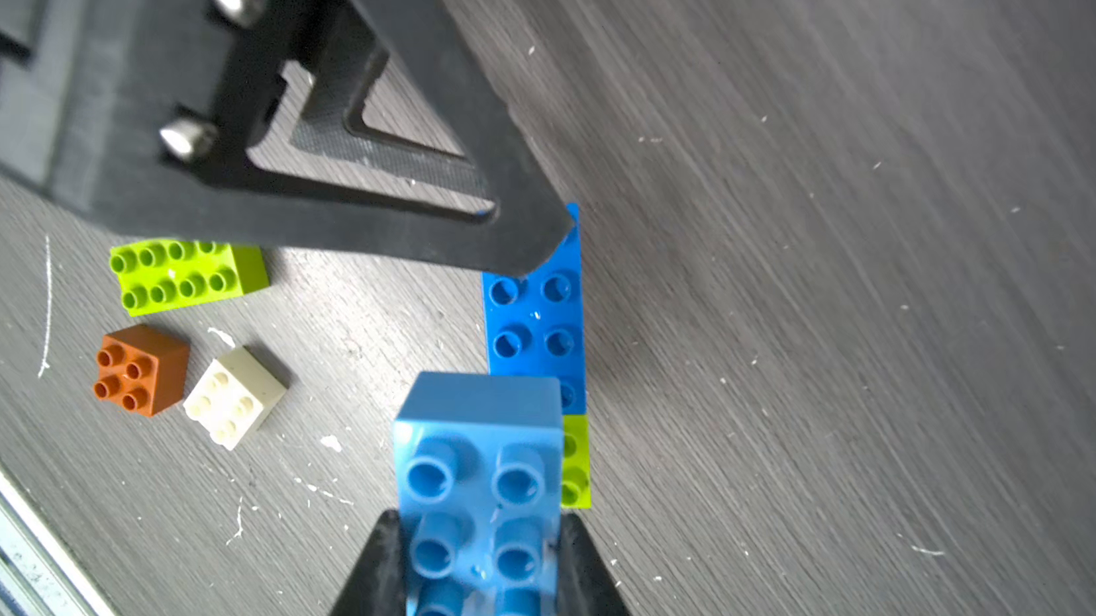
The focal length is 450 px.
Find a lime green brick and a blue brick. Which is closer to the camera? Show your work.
Lime green brick: at (171, 274), depth ≈ 20.2 cm
Blue brick: at (476, 431), depth ≈ 7.8 cm
Comparison: 7.8 < 20.2
Answer: blue brick
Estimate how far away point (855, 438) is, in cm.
18.5
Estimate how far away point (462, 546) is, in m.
0.083
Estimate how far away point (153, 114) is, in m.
0.063
